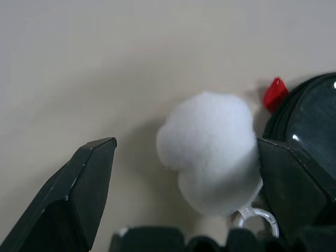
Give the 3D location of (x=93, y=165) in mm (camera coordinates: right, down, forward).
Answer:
(-26, 14, 73)

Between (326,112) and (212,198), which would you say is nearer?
(212,198)

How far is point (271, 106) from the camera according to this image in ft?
0.458

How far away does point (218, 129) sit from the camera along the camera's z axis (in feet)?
0.292

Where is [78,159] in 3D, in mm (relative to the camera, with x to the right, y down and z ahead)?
(-30, 11, 70)

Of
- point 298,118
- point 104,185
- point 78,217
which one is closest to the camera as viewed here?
point 78,217

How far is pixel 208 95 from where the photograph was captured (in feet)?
0.320

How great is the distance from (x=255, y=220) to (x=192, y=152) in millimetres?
55

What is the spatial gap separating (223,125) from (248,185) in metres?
0.030

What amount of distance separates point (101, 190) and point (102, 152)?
1.4 cm

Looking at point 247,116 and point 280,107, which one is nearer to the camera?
point 247,116

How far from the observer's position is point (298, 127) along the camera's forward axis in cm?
12.9

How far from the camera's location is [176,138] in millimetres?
93

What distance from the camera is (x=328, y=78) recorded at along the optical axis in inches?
5.69

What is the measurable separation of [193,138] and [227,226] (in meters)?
0.057

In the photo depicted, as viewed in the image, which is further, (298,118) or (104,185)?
(298,118)

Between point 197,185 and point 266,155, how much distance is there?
3.2 centimetres

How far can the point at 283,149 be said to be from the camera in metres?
0.075

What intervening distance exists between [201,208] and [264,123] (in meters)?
0.080

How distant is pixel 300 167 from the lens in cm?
6.7

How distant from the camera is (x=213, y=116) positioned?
0.090 metres

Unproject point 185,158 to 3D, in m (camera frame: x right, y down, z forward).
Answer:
(0.008, 0.014, 0.092)

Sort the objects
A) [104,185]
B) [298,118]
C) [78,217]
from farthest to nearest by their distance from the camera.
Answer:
[298,118] > [104,185] > [78,217]
